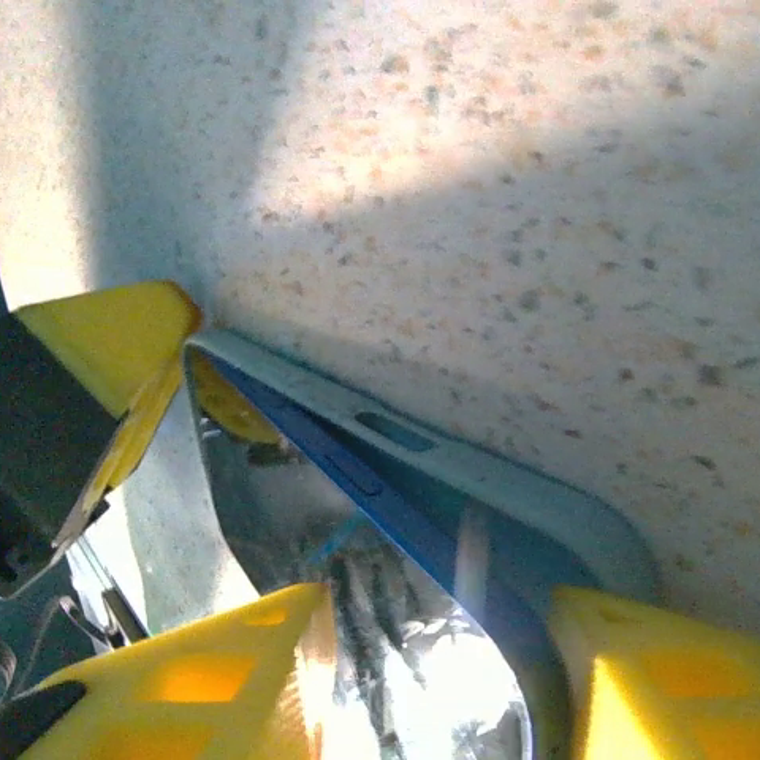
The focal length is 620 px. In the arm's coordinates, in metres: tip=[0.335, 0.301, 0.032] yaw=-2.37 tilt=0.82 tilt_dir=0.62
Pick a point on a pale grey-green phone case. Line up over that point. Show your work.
Pale grey-green phone case: at (559, 507)
Where the gripper would land: (454, 609)
Error right in the image ≈ 0.008 m
Error up in the image ≈ 0.015 m
Image right, in the arm's axes = (cos(yaw), sin(yaw)) = (cos(-2.37), sin(-2.37)) = (-0.717, -0.697)
Image up, in the arm's axes = (-sin(yaw), cos(yaw)) = (0.697, -0.717)
Move = error right × image right + error up × image up = 0.008 × (-0.717, -0.697) + 0.015 × (0.697, -0.717) = (0.005, -0.016) m
Goal = tip + move = (0.335, 0.301) + (0.005, -0.016) = (0.340, 0.285) m
Distance to move = √(0.005² + (-0.016)²) = 0.017 m
Already lined up (within 0.02 m)? 0.017 < 0.02, so yes
